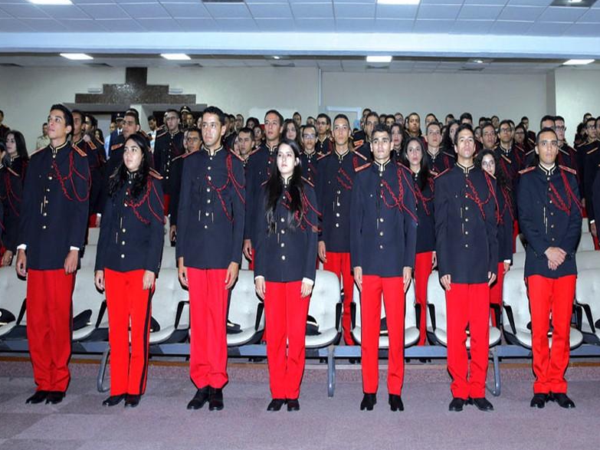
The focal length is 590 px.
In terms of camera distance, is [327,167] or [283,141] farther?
[327,167]

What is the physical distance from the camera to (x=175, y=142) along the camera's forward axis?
745 centimetres

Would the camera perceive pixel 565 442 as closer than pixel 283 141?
Yes

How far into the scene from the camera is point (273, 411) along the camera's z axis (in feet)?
12.6

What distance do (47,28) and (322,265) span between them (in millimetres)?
5767

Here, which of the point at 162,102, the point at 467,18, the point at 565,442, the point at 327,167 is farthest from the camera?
the point at 162,102

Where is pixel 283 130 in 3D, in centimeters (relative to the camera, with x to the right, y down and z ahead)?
(-17, -97, 605)

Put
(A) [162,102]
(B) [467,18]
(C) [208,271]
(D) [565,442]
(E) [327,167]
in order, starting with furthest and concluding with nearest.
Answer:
1. (A) [162,102]
2. (B) [467,18]
3. (E) [327,167]
4. (C) [208,271]
5. (D) [565,442]

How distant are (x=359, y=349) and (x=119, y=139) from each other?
16.8 feet

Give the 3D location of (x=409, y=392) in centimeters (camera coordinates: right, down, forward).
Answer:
(79, 121, 424)

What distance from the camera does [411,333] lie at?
14.0ft

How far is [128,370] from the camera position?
403cm

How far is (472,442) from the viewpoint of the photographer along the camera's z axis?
327 centimetres

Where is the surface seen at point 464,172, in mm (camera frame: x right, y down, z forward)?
(1146, -368, 4084)

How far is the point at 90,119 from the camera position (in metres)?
7.75

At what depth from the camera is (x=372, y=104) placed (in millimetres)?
14498

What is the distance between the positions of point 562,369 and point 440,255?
3.62 ft

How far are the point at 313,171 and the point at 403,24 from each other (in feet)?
11.5

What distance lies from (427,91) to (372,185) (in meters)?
11.1

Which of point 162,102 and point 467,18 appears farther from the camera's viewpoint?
point 162,102

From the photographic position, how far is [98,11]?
7.68m

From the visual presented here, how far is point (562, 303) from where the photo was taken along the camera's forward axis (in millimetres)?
3955

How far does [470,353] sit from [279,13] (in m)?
5.33
